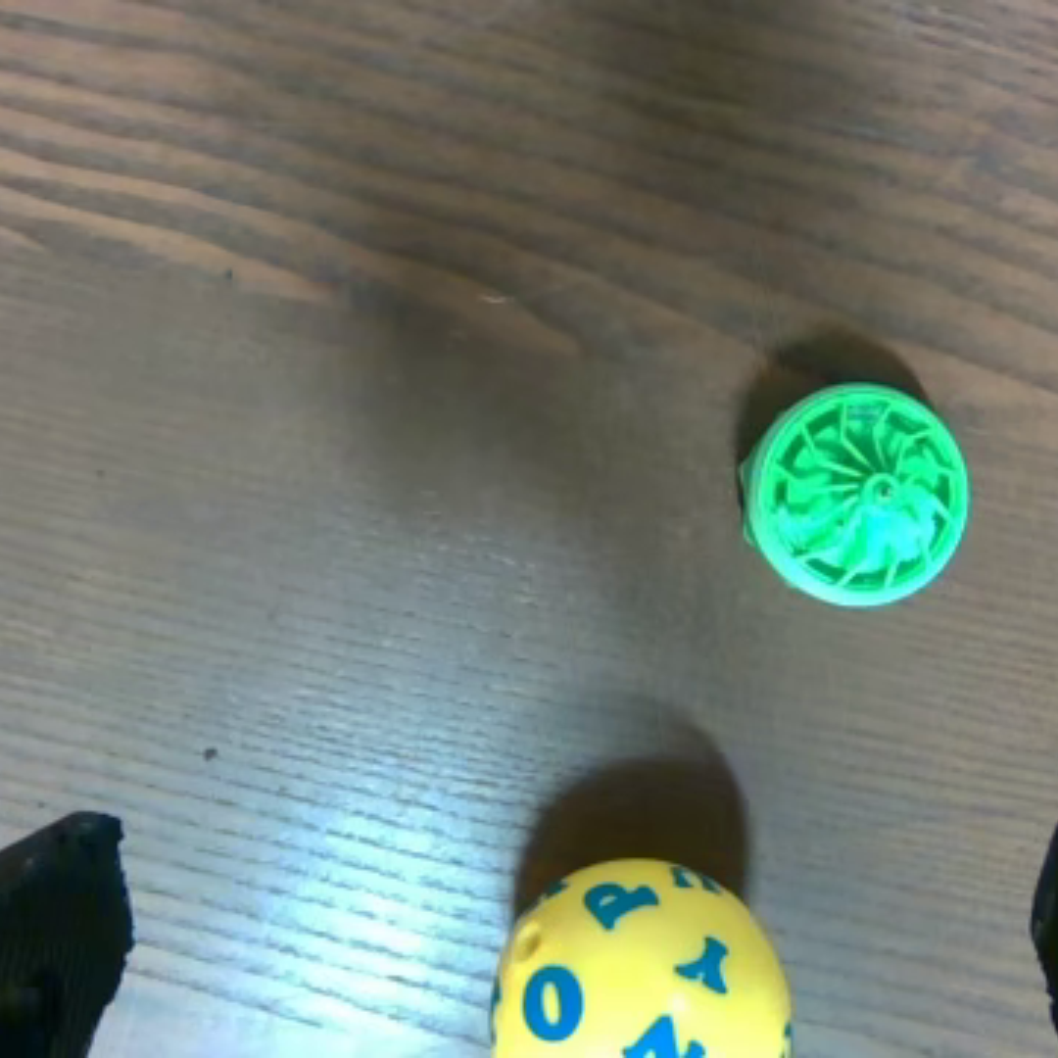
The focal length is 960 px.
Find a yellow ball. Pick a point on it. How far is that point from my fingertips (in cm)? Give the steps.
Where the fingertips would meet: pixel (560, 869), depth ≈ 9.5 cm
Yellow ball: pixel (636, 971), depth ≈ 18.8 cm
Forward = object depth − fingertip depth = 18.8 − 9.5 = 9.3 cm
Right of the fingertips ≈ 1.4 cm
Down from the fingertips ≈ 5.3 cm
Straight-line distance = √(forward² + right² + down²) = √(9.3² + 1.4² + 5.3²) = 10.8 cm
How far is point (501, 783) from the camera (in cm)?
24.3
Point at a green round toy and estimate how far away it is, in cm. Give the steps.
Pixel: (850, 471)
Opposite edges: (780, 574), (936, 418)
Apparent span = √((936 − 780)² + (574 − 418)²) = 221 px
Real span ≈ 5.1 cm
Depth = focal length × real span ÷ apparent span = 960 × 5.1 ÷ 221 = 22.2 cm
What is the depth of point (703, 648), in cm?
24.6
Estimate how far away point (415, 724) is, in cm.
24.2
